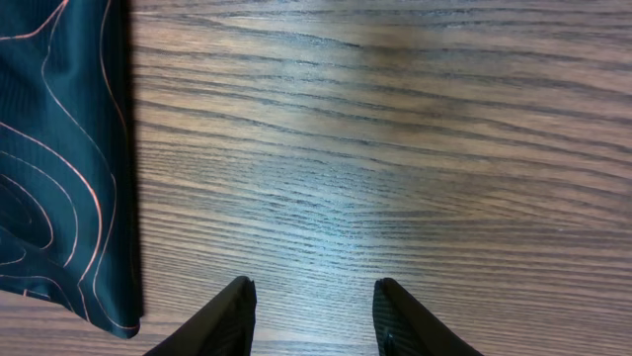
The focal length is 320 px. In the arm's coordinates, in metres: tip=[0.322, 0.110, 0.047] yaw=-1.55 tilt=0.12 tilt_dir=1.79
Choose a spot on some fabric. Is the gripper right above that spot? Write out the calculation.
Fabric: at (69, 251)
Where the gripper would land: (327, 200)
Offset right in the picture ≈ -0.131 m
Offset up in the picture ≈ -0.032 m
Picture right, in the arm's axes = (cos(yaw), sin(yaw)) = (cos(-1.55), sin(-1.55)) = (0.021, -1.000)
Picture up, in the arm's axes = (-sin(yaw), cos(yaw)) = (1.000, 0.021)
Move = offset right × picture right + offset up × picture up = -0.131 × (0.021, -1.000) + (-0.032) × (1.000, 0.021) = (-0.035, 0.130) m
New position = tip + move = (0.322, 0.110) + (-0.035, 0.130) = (0.287, 0.240) m
Length of the move = √((-0.035)² + 0.130²) = 0.135 m
Lined up (within 0.02 m)? 0.135 ≥ 0.02, so no
